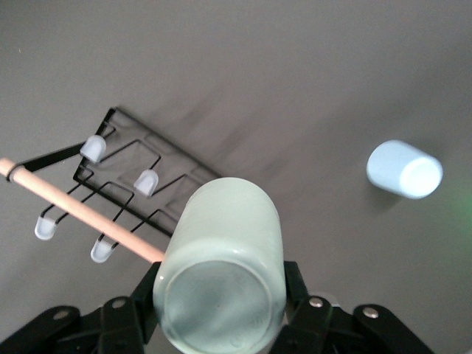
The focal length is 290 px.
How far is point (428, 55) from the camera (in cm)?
41.7
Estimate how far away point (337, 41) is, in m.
0.406
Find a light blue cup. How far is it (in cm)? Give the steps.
Location: (404, 170)
Endpoints: (369, 155), (438, 185)
Apparent size = sqrt((438 - 369)^2 + (185 - 155)^2) = 75 px
True size: about 10.3 cm
Distance from the camera = focal length * true size / apparent size = 290 * 10.3 / 75 = 39.8 cm
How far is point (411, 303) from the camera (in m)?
0.535
